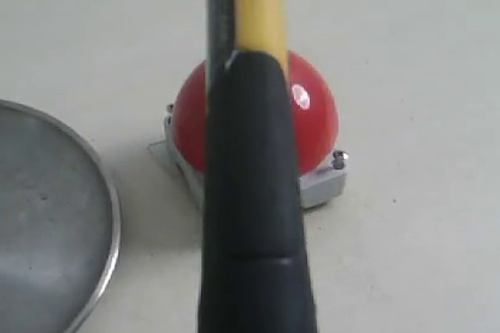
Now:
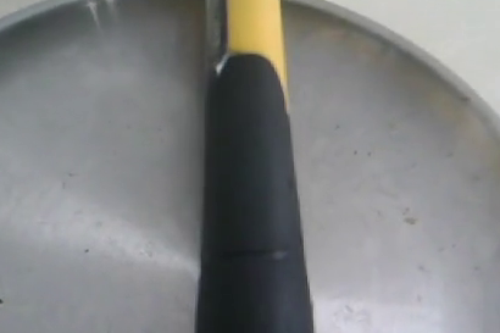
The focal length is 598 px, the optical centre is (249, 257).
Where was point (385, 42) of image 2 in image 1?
[18, 114]
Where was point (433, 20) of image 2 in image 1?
[63, 96]
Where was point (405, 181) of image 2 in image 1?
[39, 180]
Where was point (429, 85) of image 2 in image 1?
[44, 130]
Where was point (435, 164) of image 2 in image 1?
[53, 168]
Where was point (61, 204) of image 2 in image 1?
out of view
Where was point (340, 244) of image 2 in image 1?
[4, 219]
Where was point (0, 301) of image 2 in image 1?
out of view
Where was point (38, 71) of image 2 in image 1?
out of view
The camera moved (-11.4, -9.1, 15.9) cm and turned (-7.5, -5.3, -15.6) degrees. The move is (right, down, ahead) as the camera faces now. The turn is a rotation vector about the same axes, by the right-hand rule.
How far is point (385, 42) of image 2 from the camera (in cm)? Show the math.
In image 1: (18, 114)
Lens distortion: small
Without the rotation = (18, 114) rotated by (7.5, 5.3, 15.6) degrees = (128, -17)
Disparity in x = 128 − 385 = -257 px
Pixels from centre = 128 − 249 = -121 px
Depth = (focal length × move right − pixels from centre × move ahead) ÷ disparity = (598 × (-11.4) − (-121) × 15.9) ÷ (-257) = (-6817.2 − (-1923.9)) ÷ (-257) = -4893.3 ÷ (-257) = 19.0 cm
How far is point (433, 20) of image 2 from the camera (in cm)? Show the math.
In image 1: (63, 96)
Lens distortion: small
Without the rotation = (63, 96) rotated by (7.5, 5.3, 15.6) degrees = (176, -25)
Disparity in x = 176 − 433 = -257 px
Pixels from centre = 176 − 249 = -73 px
Depth = (focal length × move right − pixels from centre × move ahead) ÷ disparity = (598 × (-11.4) − (-73) × 15.9) ÷ (-257) = (-6817.2 − (-1160.7)) ÷ (-257) = -5656.5 ÷ (-257) = 22.0 cm
